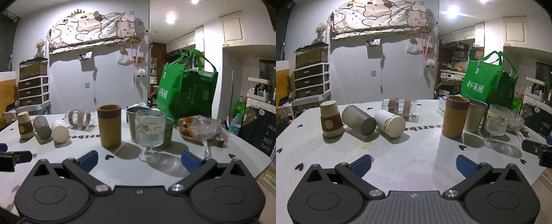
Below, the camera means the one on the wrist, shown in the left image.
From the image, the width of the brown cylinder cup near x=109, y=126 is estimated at 2.6 in.
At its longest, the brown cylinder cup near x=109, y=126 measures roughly 5.5 in.
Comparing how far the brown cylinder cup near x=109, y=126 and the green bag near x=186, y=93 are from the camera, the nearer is the brown cylinder cup.
